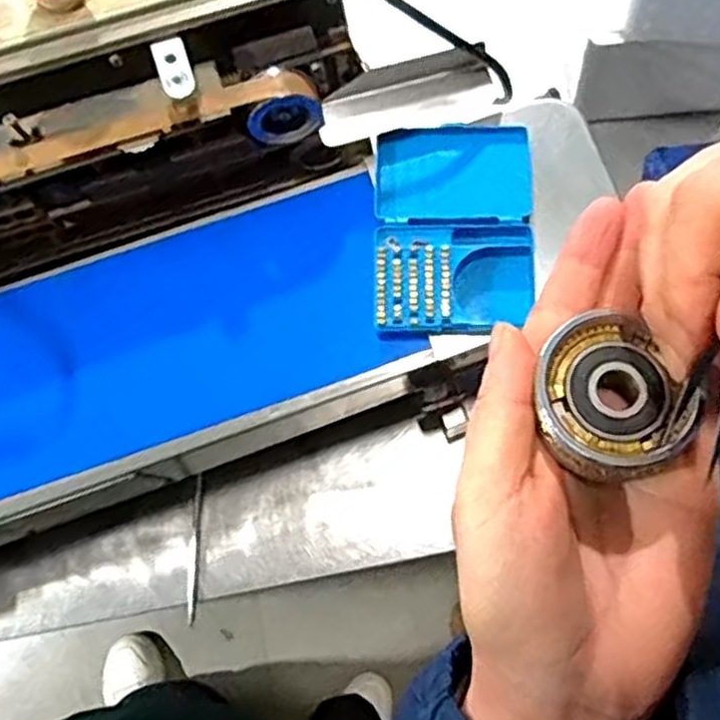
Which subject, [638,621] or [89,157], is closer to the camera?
[638,621]

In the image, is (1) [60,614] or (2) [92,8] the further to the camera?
(1) [60,614]

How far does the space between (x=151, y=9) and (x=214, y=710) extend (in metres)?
1.043

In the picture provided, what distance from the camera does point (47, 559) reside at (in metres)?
0.645

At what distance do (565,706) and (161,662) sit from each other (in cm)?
121.6

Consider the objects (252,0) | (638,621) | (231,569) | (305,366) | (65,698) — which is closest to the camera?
(638,621)

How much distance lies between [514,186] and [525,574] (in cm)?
34.9

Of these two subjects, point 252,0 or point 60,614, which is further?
point 60,614

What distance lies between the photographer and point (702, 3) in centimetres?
51.0

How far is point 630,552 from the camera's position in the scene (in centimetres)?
20.3

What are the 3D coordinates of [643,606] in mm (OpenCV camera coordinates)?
(79, 68, 193)

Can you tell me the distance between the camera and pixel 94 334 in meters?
0.515

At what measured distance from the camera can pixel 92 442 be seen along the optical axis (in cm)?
50.9

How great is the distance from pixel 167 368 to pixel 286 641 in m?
0.950

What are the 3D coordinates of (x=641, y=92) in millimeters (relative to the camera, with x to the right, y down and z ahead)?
(255, -240, 636)

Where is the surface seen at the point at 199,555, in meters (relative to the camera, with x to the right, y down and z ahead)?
(-0.127, 0.163, 0.631)

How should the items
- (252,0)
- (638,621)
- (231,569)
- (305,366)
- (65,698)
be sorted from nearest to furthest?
(638,621) → (252,0) → (305,366) → (231,569) → (65,698)

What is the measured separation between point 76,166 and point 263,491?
29.3 cm

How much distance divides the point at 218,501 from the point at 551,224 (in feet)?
1.165

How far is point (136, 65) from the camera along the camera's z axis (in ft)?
1.517

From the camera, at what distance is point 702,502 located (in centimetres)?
20.3

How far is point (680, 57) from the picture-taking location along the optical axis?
1.945 feet

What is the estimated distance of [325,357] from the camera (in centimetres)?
50.6
